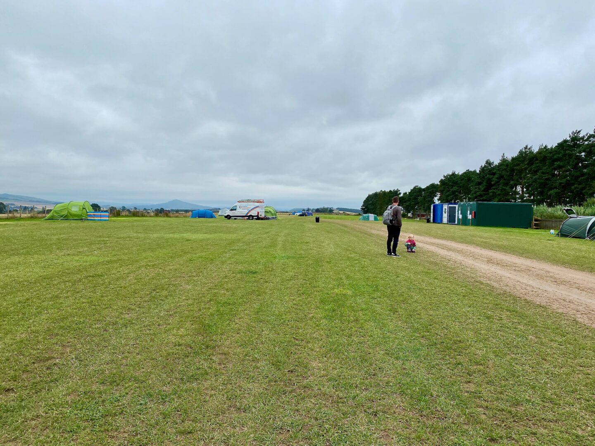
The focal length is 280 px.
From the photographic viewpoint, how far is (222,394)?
2.67m

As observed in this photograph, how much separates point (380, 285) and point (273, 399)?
4.54 metres

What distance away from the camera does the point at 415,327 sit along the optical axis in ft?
13.9

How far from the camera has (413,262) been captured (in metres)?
9.61

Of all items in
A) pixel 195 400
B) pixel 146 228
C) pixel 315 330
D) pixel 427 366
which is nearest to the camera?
pixel 195 400

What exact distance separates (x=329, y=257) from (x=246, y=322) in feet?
20.6

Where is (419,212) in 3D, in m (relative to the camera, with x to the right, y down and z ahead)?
(34.99, -3.03, 79.69)

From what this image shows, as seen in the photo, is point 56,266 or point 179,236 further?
point 179,236

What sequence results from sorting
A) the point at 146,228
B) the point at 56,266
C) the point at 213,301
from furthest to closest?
the point at 146,228
the point at 56,266
the point at 213,301

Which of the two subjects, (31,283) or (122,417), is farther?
(31,283)

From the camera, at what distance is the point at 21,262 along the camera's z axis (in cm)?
832

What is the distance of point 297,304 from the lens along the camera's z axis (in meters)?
5.23

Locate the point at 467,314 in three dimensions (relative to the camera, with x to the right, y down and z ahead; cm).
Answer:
(295, 159, 482)

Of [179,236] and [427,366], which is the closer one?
[427,366]

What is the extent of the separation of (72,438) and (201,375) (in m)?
1.09

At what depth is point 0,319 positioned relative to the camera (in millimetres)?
4242

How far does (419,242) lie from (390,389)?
14.4 m

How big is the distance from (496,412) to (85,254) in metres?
11.9

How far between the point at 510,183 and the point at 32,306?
63.3m

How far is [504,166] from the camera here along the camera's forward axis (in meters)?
50.5

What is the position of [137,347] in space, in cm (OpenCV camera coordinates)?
(-205, 159, 354)

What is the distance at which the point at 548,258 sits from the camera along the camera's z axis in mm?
10906

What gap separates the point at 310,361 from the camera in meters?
3.26
